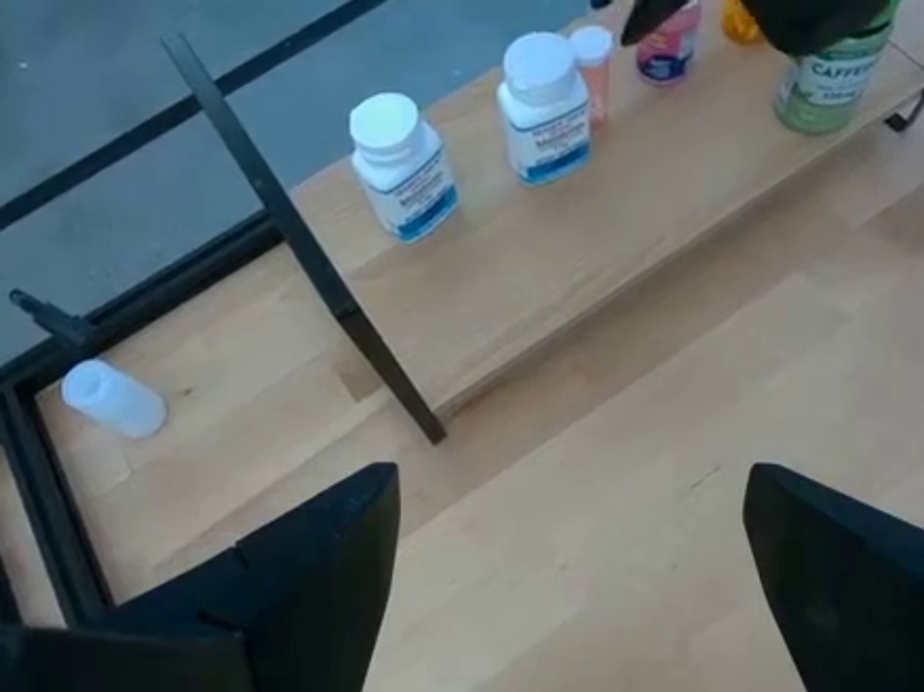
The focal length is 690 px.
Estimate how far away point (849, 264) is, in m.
0.45
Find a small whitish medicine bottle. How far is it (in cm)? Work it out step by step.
Location: (401, 167)
Opposite edges: (370, 97), (432, 229)
Size in the image = √((432 - 370)² + (229 - 97)²) = 146 px
True size ≈ 8.7 cm
Depth = focal length × true size / size in the image = 690 × 8.7 / 146 = 41.1 cm
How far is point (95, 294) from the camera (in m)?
1.57
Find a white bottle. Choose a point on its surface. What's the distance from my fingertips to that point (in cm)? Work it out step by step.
Where the fingertips would meet: pixel (571, 506), depth ≈ 11.0 cm
White bottle: pixel (541, 91), depth ≈ 38.0 cm
Forward = object depth - fingertip depth = 38.0 - 11.0 = 27.0 cm
Right of the fingertips ≈ 0.8 cm
Down from the fingertips ≈ -18.3 cm
Straight-line distance = √(forward² + right² + down²) = √(27.0² + 0.8² + (-18.3)²) = 32.6 cm
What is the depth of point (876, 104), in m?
0.44
